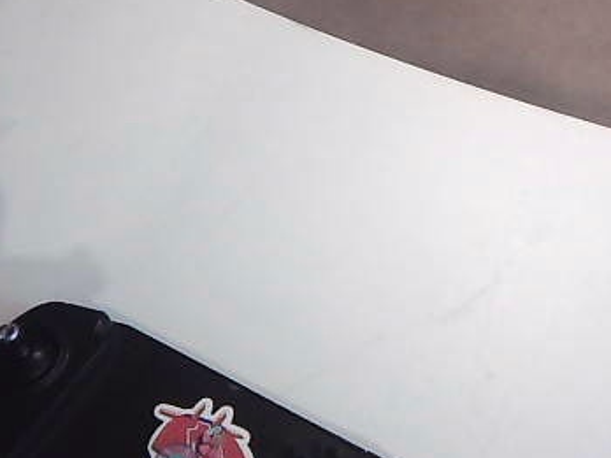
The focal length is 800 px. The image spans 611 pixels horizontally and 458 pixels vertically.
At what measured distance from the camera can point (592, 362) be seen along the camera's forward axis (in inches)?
13.27

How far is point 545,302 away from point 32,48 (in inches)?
12.74

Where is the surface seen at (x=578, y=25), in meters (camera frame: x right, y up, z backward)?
(0.474, 0.354, -1.332)

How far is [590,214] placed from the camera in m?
0.37

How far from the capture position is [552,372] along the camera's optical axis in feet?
1.11

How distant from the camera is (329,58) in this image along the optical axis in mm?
442

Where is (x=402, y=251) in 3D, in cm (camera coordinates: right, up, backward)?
(4.6, -1.1, -37.7)

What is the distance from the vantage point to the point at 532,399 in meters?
0.33

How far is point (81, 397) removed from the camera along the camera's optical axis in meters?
0.33

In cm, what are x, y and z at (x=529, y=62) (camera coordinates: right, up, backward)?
(37.8, 28.2, -130.8)

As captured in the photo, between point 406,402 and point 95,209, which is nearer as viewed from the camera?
point 406,402

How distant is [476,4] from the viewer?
54.76 inches

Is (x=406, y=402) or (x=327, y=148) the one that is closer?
(x=406, y=402)

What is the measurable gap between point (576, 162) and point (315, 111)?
139 millimetres

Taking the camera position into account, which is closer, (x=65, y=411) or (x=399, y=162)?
(x=65, y=411)

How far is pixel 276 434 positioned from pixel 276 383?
1.47 inches

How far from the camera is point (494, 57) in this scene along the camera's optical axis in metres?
1.32

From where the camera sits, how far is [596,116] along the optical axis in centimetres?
123.2

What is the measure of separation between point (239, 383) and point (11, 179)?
0.18 metres

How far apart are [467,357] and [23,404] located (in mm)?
178

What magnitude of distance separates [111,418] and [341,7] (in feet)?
3.96
